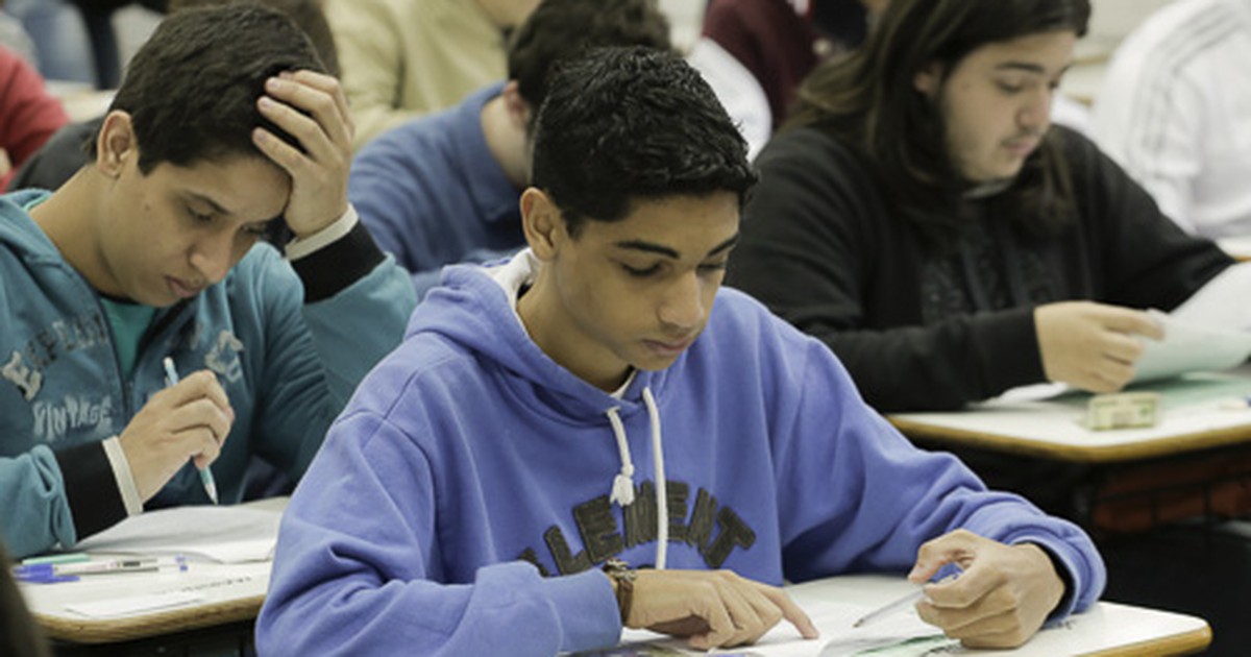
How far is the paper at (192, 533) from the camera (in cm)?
453.1
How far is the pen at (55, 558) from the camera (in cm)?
430.9
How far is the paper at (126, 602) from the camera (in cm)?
387.1
